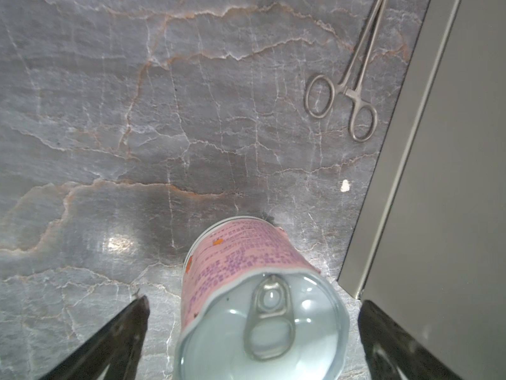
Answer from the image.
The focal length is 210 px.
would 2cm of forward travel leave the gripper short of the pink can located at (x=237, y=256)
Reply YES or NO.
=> NO
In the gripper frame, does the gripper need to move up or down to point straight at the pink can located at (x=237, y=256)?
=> up
